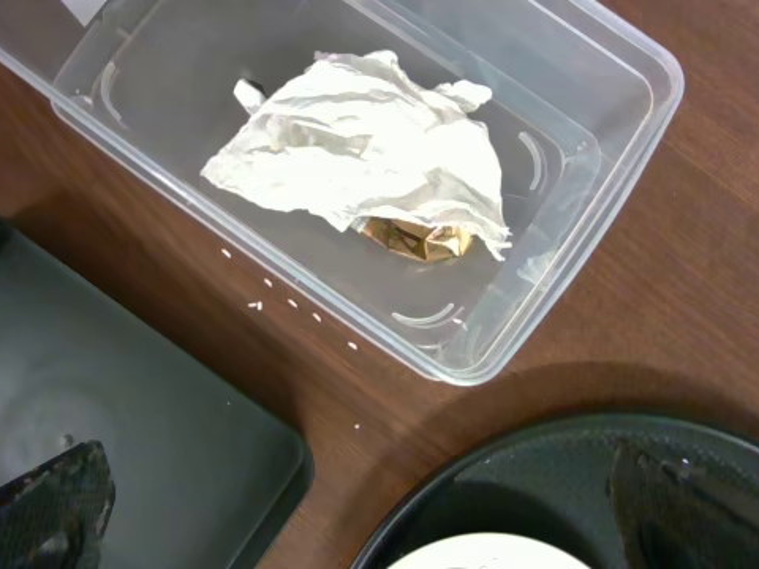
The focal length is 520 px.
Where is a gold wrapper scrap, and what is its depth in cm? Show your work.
Pixel: (424, 244)
Edges: (363, 234), (467, 248)
Size in the image = sqrt((467 - 363)**2 + (248 - 234)**2) = 105 px
Real size ~ 6.1 cm
Distance = focal length * real size / size in the image = 520 * 6.1 / 105 = 30.2 cm
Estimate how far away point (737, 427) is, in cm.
32.2
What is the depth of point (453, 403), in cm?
32.1
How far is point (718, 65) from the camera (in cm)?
35.3
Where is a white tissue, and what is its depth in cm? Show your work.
Pixel: (358, 147)
Edges: (251, 119), (498, 165)
Size in the image = sqrt((498 - 251)**2 + (165 - 119)**2) = 251 px
Real size ~ 14.7 cm
Distance = focal length * real size / size in the image = 520 * 14.7 / 251 = 30.5 cm
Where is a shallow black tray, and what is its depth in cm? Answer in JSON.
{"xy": [524, 487], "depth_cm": 31.1}
